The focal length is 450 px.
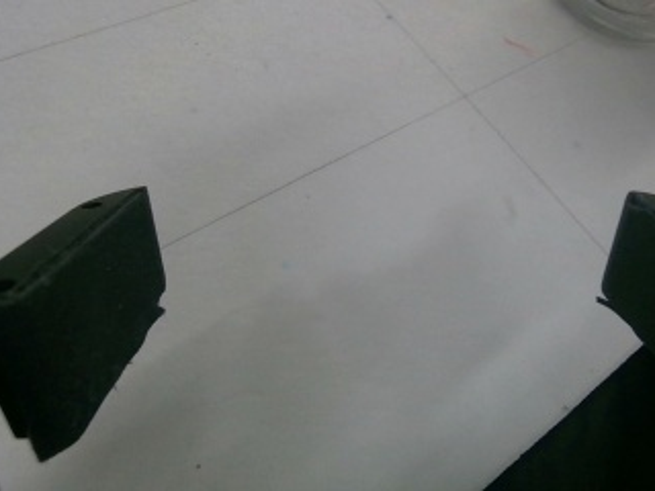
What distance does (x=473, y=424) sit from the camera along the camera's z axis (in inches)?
4.75

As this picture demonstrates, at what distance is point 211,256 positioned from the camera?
0.446 feet

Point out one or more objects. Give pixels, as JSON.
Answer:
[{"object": "jar", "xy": [631, 15]}]

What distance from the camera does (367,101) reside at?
0.545 ft

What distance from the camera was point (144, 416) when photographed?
116 mm

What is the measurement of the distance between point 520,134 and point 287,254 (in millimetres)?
101

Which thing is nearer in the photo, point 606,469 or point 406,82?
point 606,469

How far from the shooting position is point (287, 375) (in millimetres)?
123

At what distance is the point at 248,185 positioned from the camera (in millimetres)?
147

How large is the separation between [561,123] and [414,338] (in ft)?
0.353

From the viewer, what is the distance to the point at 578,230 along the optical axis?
0.150 m

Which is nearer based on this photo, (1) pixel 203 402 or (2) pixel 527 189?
(1) pixel 203 402

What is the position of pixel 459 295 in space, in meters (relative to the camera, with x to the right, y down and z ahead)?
(0.041, 0.016, 0.137)

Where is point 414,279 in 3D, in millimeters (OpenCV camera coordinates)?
(27, 11, 138)

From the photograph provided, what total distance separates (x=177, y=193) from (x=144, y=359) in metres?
0.052

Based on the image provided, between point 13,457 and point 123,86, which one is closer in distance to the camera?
point 13,457

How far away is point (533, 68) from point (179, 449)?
0.188 meters

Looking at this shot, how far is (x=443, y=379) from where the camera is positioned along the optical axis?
0.125m
